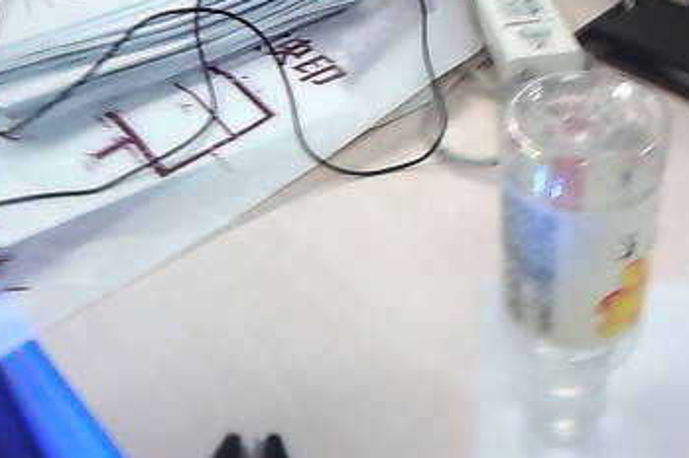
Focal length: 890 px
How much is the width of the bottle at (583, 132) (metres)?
Just about 0.06 metres.
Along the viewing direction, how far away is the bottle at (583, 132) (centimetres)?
Maybe 34 centimetres.
